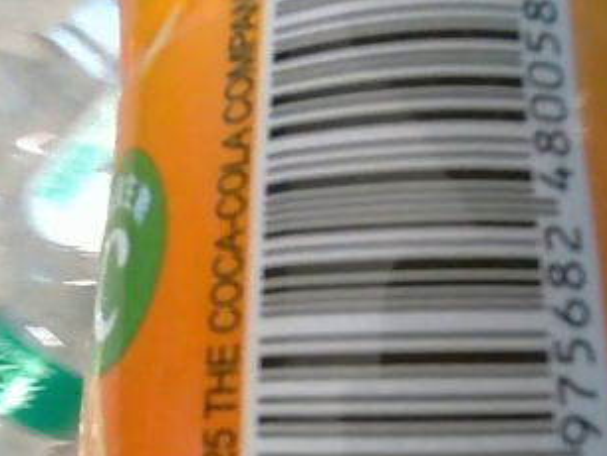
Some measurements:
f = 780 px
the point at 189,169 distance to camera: 2.5 inches
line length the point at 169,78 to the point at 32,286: 6.2 inches
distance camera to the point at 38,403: 8.1 inches
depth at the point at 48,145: 8.6 inches
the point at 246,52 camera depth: 2.4 inches
